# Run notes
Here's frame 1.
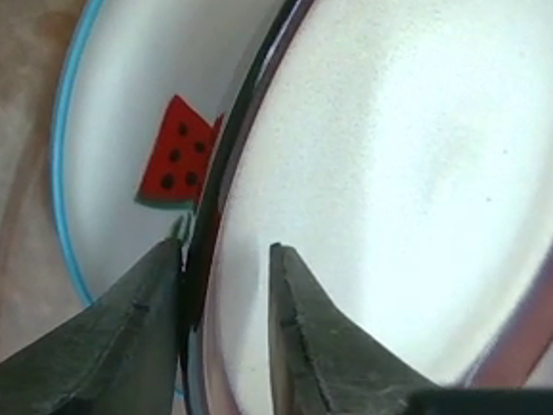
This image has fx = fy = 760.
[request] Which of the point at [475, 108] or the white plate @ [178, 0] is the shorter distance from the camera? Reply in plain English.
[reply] Of the point at [475, 108] and the white plate @ [178, 0], nearest the camera position is the white plate @ [178, 0].
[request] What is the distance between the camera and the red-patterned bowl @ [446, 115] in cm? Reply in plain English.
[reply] Relative to the camera, the red-patterned bowl @ [446, 115] sits at a depth of 22.0 centimetres.
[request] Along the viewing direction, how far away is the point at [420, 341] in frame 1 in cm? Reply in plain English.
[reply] Measured from the camera, the point at [420, 341] in frame 1 is 26.0 centimetres away.
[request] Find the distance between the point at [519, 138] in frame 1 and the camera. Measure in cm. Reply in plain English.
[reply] Seen from the camera, the point at [519, 138] in frame 1 lies at a depth of 24.5 centimetres.
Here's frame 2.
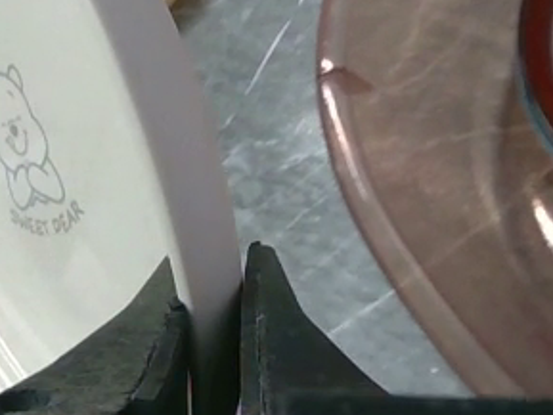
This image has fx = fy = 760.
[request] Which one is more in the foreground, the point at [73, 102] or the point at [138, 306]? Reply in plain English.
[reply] Of the point at [73, 102] and the point at [138, 306], nearest the camera position is the point at [138, 306].
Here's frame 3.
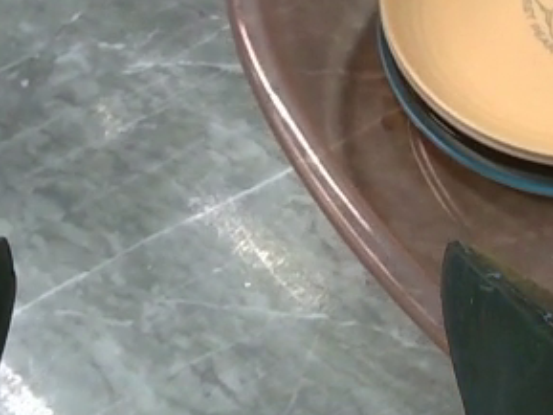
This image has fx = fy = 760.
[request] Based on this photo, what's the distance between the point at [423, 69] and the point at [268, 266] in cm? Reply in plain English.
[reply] Straight-line distance, the point at [423, 69] to the point at [268, 266]: 13.3 centimetres.
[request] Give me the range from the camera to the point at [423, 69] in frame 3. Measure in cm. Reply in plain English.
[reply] The estimated depth of the point at [423, 69] in frame 3 from the camera is 38.4 centimetres.
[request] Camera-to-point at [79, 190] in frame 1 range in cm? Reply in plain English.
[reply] The distance between the lens and the point at [79, 190] in frame 1 is 20.0 centimetres.
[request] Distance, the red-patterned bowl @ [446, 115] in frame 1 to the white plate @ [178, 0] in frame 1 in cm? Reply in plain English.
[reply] The direct distance between the red-patterned bowl @ [446, 115] in frame 1 and the white plate @ [178, 0] in frame 1 works out to 8.4 centimetres.
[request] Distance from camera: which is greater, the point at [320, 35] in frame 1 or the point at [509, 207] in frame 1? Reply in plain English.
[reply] Of the point at [320, 35] in frame 1 and the point at [509, 207] in frame 1, the one with the larger depth is the point at [509, 207] in frame 1.
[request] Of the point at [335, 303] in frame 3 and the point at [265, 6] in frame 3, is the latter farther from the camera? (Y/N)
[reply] N
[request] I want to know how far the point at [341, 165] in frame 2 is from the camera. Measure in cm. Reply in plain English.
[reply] The camera sees the point at [341, 165] in frame 2 at a depth of 29.0 centimetres.
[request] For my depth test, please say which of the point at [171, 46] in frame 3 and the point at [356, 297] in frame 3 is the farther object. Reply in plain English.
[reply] Between the point at [356, 297] in frame 3 and the point at [171, 46] in frame 3, the one that lies farther from the camera is the point at [171, 46] in frame 3.
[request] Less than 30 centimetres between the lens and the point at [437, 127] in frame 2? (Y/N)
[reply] N
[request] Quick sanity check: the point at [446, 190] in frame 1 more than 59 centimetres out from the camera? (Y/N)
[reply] N
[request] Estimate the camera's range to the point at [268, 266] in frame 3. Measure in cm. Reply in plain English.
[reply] The camera depth at the point at [268, 266] in frame 3 is 41.3 centimetres.
